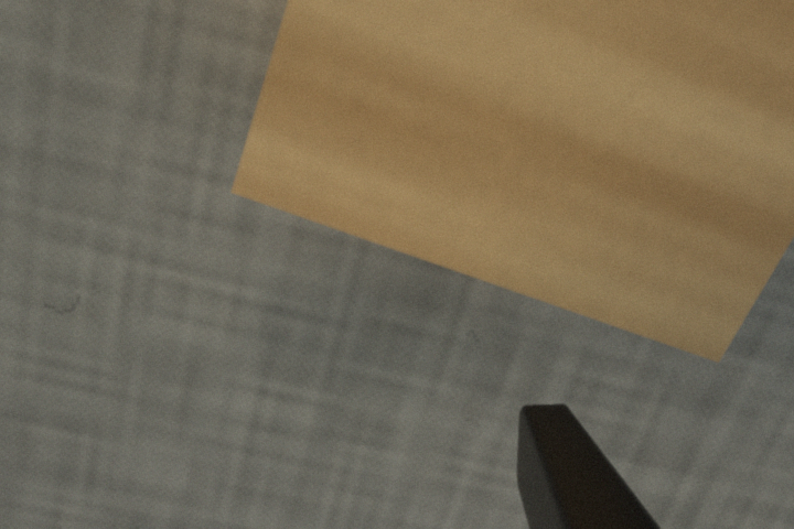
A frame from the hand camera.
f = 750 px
Should you shift left or right to be lined up with the block?
Right

how much sideways and how much vertical for the gripper to target pixel (227, 82)
Left 4 mm, up 47 mm

You're looking through the wrist camera. How would you move to aim straight at pixel (38, 112)?
Left 34 mm, up 42 mm

Along the gripper's pointing direction, would pixel (38, 112) lie beyond a 56 mm advance?
Nope

How much distance separates the camera from the block?
68 mm

